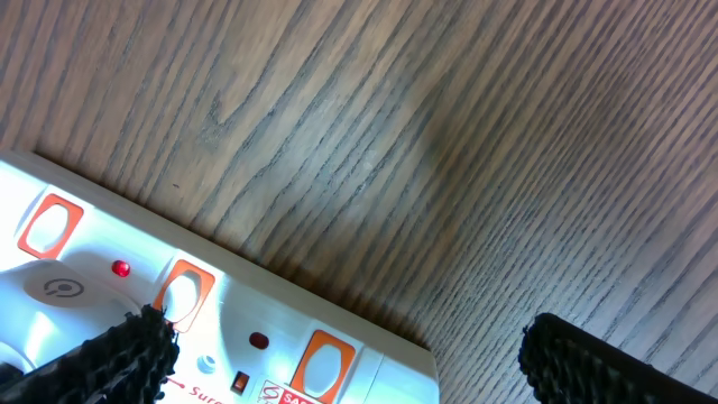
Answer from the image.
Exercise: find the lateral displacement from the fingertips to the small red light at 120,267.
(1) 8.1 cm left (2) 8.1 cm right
(1)

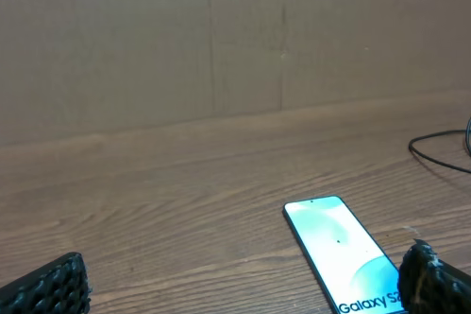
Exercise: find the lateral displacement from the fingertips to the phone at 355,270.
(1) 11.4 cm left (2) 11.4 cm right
(2)

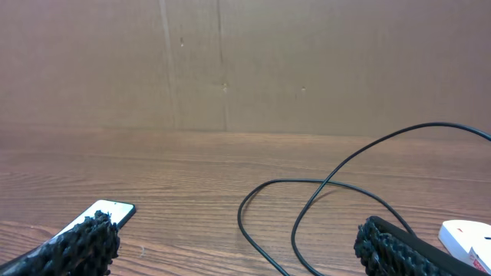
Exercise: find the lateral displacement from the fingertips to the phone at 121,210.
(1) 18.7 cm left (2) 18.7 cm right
(1)

